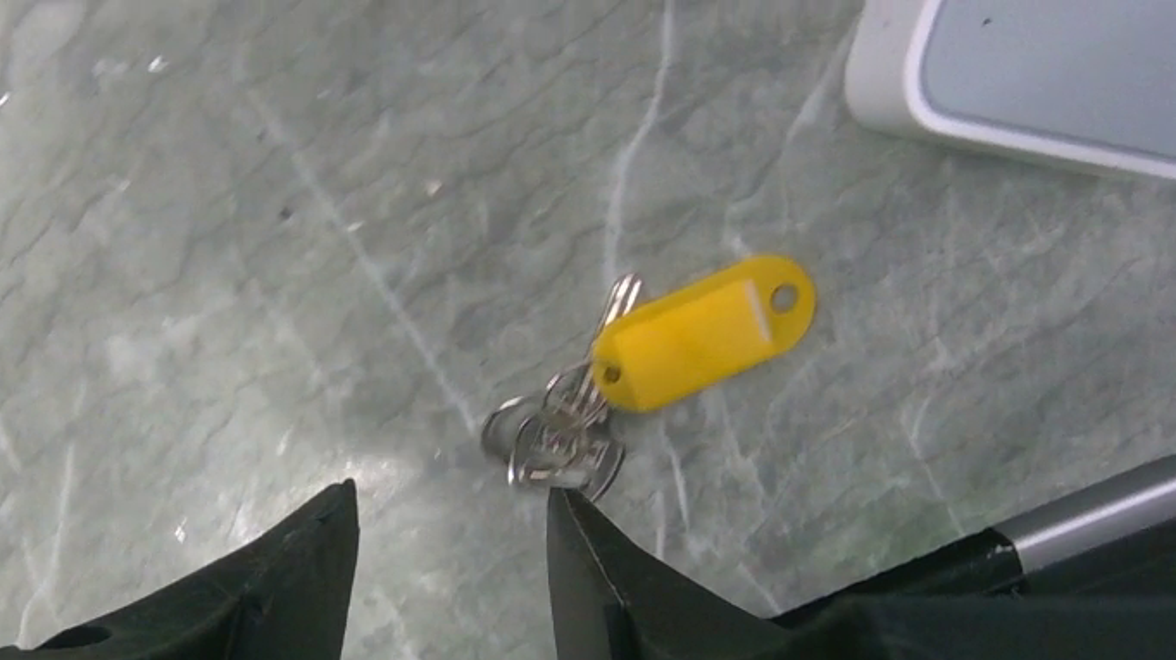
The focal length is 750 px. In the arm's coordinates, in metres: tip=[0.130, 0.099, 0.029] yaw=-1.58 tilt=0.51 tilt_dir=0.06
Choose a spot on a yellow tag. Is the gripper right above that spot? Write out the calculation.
Yellow tag: pixel (699, 335)
Where the gripper would land: (461, 455)
Error right in the picture ≈ 0.051 m
Error up in the picture ≈ 0.029 m
Picture right, in the arm's axes = (cos(yaw), sin(yaw)) = (cos(-1.58), sin(-1.58)) = (-0.009, -1.000)
Picture up, in the arm's axes = (-sin(yaw), cos(yaw)) = (1.000, -0.009)
Move = error right · picture right + error up · picture up = 0.051 · (-0.009, -1.000) + 0.029 · (1.000, -0.009) = (0.029, -0.051) m
New position = tip + move = (0.130, 0.099) + (0.029, -0.051) = (0.159, 0.048) m
Distance to move = √(0.029² + (-0.051)²) = 0.059 m
Lined up (within 0.02 m)? 0.059 ≥ 0.02, so no
